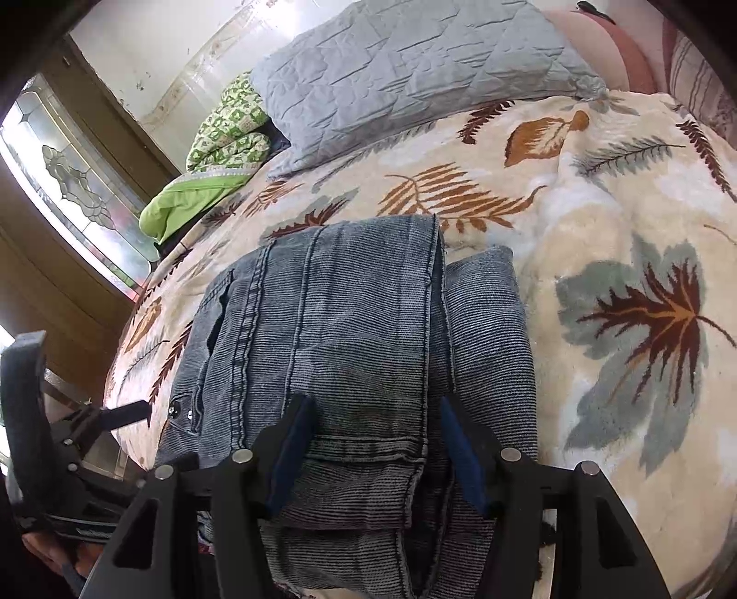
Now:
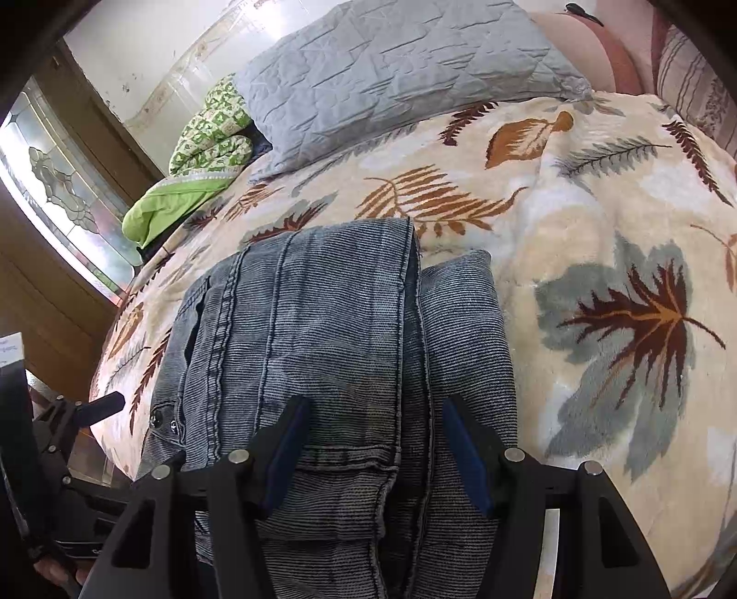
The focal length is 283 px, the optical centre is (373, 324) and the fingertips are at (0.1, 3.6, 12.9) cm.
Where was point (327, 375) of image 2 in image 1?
[355, 367]
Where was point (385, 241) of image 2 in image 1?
[412, 237]
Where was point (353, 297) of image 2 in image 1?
[380, 291]
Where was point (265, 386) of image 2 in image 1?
[292, 377]
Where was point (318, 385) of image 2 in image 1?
[346, 376]
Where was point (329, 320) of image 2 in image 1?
[358, 312]
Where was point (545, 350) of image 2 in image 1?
[565, 344]
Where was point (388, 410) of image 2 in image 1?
[415, 401]
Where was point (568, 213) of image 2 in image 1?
[587, 211]
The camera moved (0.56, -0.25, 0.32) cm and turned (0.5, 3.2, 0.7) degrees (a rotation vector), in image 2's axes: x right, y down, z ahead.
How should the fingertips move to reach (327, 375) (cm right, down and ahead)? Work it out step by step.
In image 1: (355, 367)
Lens distortion: small
Corrected for the turn = (355, 367) rotated by (-0.5, -3.2, -0.7) degrees = (340, 370)
Parallax in x = 340 - 327 = 13 px
Pixels from centre = 340 - 373 = -33 px
Depth = (focal length * move right - pixels from centre * move ahead) / parallax = (283 * 0.56 - (-33) * 0.32) / 13 = (158.48 - (-10.56)) / 13 = 169.04 / 13 = 13.0 cm
Right of the camera = (x - centre x) * depth / focal length = (327 - 373) * 13.0 / 283 = -2.1 cm
Down from the camera = (y - centre y) * depth / focal length = (375 - 324) * 13.0 / 283 = 2.3 cm
From the fingertips = (right, down, depth) - fingertips = (-2.1, 2.3, 13.0) - (0.1, 3.6, 12.9) = (-2.2, -1.3, 0.1) cm
Between the fingers? maybe
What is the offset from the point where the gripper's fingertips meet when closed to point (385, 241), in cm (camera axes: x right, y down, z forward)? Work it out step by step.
In image 1: (412, 237)
Lens distortion: small
Corrected for the turn = (412, 237) rotated by (-0.5, -3.2, -0.7) degrees = (395, 240)
Parallax in x = 395 - 385 = 10 px
Pixels from centre = 395 - 373 = 22 px
Depth = (focal length * move right - pixels from centre * move ahead) / parallax = (283 * 0.56 - 22 * 0.32) / 10 = (158.48 - 7.04) / 10 = 151.44 / 10 = 15.1 cm
Right of the camera ≈ 0.7 cm
Down from the camera ≈ -4.6 cm
From the fingertips = (right, down, depth) - fingertips = (0.7, -4.6, 15.1) - (0.1, 3.6, 12.9) = (0.6, -8.2, 2.2) cm
Between the fingers? no
